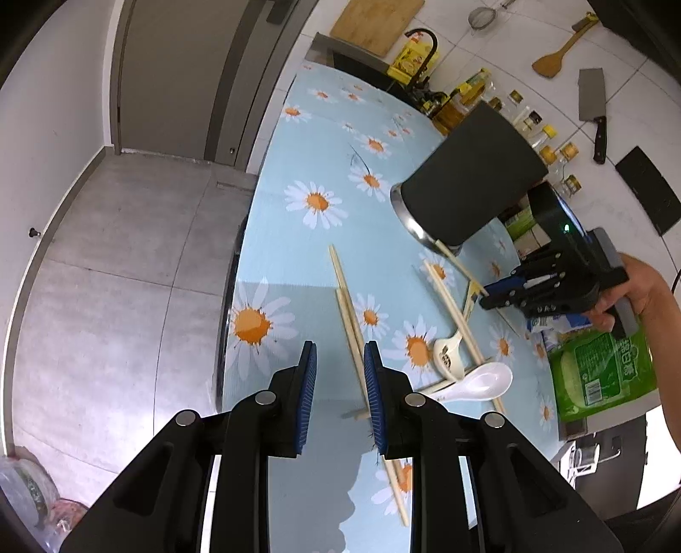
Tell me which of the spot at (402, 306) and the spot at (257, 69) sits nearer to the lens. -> spot at (402, 306)
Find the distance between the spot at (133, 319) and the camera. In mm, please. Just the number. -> 789
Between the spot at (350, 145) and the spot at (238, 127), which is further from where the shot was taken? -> spot at (238, 127)
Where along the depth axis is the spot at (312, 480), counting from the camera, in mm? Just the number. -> 125
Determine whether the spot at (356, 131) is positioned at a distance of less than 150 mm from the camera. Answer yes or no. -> No.
